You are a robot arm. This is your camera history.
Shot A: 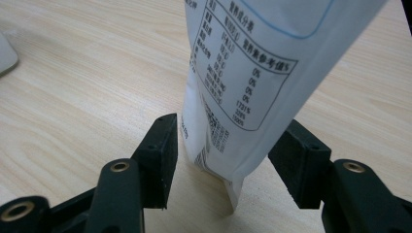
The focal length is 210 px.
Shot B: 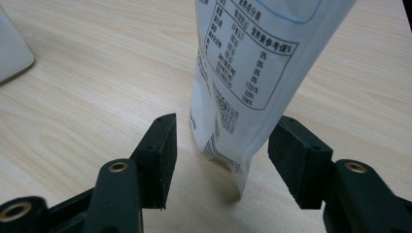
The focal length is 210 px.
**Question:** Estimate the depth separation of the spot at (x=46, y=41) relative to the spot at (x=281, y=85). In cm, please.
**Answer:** ~17.6 cm

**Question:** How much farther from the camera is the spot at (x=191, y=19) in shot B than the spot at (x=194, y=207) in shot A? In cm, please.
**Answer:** 15.6 cm

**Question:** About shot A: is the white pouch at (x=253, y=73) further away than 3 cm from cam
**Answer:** yes

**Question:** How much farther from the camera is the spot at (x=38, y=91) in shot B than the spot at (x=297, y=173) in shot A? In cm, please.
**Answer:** 11.4 cm

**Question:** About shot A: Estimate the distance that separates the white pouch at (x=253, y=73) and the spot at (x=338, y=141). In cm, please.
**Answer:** ~16.7 cm

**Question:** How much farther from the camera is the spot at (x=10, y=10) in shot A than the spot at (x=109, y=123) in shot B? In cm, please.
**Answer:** 8.8 cm

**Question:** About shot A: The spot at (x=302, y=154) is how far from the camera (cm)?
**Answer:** ~7.5 cm

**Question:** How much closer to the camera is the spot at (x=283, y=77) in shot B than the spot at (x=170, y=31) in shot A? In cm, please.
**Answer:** 19.4 cm

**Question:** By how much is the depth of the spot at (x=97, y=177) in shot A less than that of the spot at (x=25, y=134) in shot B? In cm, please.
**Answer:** 2.2 cm

